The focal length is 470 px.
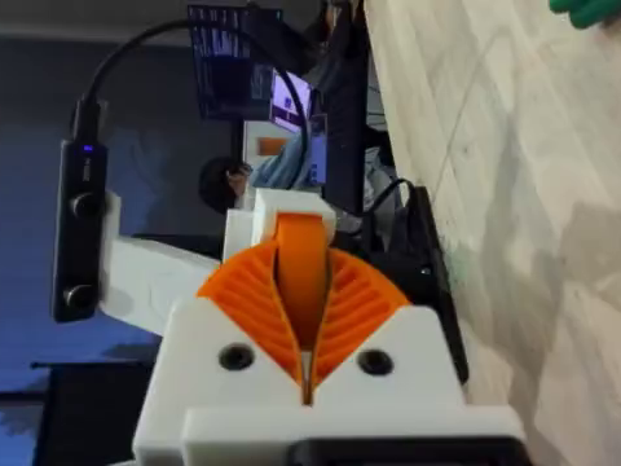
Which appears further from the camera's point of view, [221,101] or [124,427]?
[221,101]

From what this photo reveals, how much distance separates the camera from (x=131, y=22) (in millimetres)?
2063

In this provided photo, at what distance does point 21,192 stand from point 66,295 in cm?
200.9

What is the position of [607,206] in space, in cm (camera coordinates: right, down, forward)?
(14.9, -1.3, 24.2)

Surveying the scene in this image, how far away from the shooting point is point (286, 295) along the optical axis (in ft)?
0.577

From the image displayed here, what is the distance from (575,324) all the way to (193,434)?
0.232 m

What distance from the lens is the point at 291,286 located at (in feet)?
0.578

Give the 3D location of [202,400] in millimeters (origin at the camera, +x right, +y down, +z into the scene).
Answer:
(-28, 43, 122)

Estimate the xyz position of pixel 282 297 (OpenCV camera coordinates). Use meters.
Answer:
(-0.010, 0.024, 0.176)

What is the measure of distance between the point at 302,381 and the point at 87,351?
6.709 ft

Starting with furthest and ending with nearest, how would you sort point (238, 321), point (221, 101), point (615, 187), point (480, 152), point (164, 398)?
1. point (221, 101)
2. point (480, 152)
3. point (615, 187)
4. point (238, 321)
5. point (164, 398)

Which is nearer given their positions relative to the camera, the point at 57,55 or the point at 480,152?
the point at 480,152

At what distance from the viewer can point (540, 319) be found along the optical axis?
293 millimetres

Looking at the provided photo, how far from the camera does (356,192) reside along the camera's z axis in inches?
30.68

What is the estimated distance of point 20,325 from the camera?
6.213 ft

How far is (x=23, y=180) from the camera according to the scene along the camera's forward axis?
200.2 cm

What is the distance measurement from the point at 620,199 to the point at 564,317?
0.074m

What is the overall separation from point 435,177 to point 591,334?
0.233 metres

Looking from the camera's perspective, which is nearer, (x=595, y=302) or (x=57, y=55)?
(x=595, y=302)

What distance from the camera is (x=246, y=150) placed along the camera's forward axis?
208.0cm

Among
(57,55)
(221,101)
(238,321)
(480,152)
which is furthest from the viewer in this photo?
(57,55)

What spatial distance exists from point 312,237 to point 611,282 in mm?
160

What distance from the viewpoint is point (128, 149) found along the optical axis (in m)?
2.119
